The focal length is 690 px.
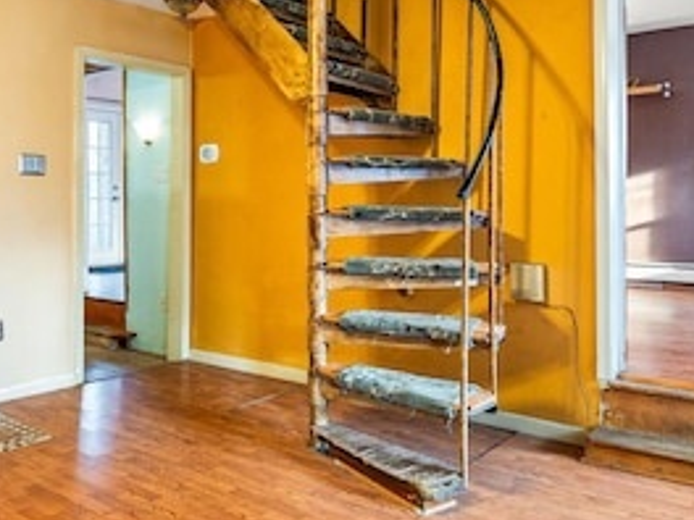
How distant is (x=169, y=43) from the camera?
180 inches

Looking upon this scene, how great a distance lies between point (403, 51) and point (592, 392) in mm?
2053

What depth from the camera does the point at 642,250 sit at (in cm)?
763

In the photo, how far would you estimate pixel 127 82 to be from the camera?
5055 millimetres

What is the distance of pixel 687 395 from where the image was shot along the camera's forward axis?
3.34 m

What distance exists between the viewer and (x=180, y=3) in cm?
425

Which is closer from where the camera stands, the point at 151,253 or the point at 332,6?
the point at 332,6

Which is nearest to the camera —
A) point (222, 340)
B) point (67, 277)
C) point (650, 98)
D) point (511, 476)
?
point (511, 476)

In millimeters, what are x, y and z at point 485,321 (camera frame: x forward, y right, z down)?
(3264, 586, 267)

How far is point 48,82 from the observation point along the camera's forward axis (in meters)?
3.85

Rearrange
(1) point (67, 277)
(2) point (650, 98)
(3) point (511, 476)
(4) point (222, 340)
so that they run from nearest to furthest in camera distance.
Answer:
(3) point (511, 476) < (1) point (67, 277) < (4) point (222, 340) < (2) point (650, 98)

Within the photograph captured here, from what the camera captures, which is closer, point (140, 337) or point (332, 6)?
point (332, 6)

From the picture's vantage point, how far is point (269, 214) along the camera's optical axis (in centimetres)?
449

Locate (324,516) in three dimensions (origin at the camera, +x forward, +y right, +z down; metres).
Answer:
(2.65, -0.11, 0.95)

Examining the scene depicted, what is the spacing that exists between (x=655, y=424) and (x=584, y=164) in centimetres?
122

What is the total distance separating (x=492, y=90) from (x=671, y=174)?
4.42 meters

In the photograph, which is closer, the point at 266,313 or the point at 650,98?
the point at 266,313

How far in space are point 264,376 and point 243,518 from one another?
201 centimetres

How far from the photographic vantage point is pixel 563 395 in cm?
361

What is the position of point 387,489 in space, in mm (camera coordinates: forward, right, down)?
(2915, 132, 924)

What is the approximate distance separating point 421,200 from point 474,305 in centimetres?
67

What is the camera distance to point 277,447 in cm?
332

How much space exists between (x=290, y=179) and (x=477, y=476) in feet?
6.97
